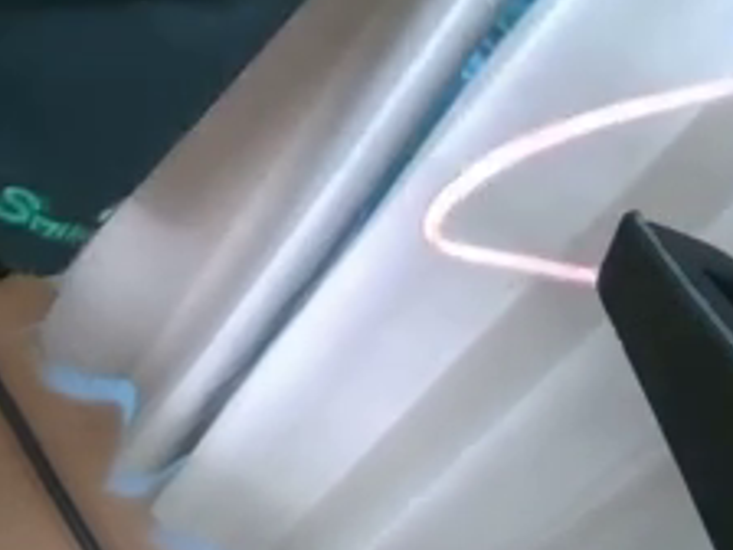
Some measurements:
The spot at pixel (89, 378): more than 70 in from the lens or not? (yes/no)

no

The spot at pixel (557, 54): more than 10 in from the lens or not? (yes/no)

yes

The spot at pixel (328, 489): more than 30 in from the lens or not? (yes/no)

yes

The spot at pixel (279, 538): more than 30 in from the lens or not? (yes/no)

yes

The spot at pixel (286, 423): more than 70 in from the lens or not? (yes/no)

no

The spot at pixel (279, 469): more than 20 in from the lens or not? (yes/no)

yes

